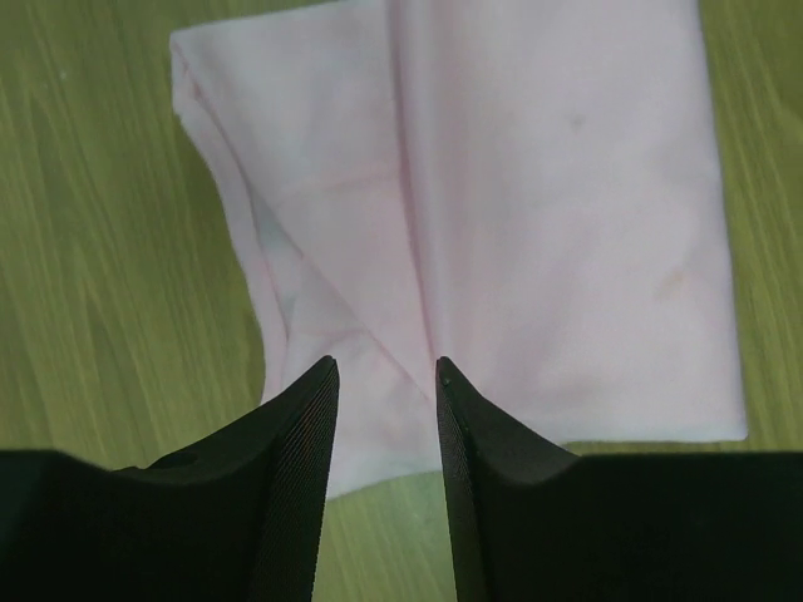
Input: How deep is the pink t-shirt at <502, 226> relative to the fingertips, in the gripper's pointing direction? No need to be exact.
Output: 4 inches
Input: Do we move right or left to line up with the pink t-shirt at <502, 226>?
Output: right
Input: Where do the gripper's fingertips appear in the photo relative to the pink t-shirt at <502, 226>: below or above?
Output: below
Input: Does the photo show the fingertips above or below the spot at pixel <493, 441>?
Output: above
